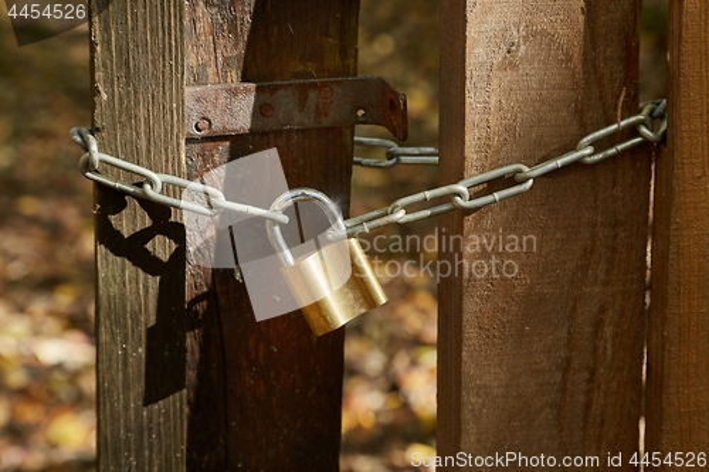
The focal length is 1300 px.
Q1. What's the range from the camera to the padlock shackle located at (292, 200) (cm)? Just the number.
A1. 68.0

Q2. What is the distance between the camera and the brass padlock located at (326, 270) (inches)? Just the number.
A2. 26.7

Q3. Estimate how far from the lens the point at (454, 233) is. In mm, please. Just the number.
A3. 686

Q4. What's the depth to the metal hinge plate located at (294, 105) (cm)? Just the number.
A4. 70.1

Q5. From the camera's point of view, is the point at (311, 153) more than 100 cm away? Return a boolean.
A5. False

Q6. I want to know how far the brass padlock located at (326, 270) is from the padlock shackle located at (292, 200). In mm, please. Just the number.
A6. 41

